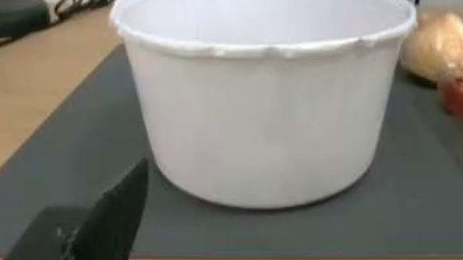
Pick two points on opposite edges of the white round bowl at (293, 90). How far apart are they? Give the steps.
Real size: about 17.9 cm
Edges: (137, 90), (390, 90)
Size in the image = 390 - 137 = 253 px
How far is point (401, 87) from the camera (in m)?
0.49
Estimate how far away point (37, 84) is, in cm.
49.4
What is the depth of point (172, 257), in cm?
28.4
